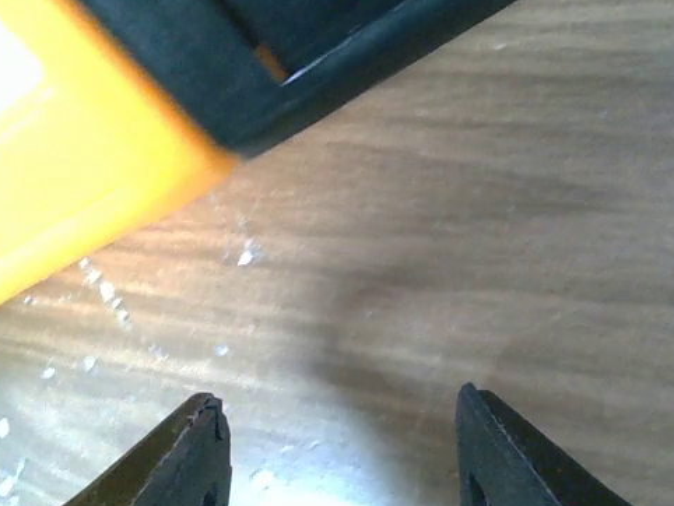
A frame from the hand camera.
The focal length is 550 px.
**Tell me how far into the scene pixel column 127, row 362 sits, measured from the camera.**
It's roughly 5.3 inches from the lens.

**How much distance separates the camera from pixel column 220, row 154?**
Around 3.5 inches.

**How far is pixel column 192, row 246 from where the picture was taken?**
It's about 5.0 inches away.

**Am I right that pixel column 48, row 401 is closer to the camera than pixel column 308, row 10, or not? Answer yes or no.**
no

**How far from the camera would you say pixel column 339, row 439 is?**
It's roughly 4.4 inches from the lens.

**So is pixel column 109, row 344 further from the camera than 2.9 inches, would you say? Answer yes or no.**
yes

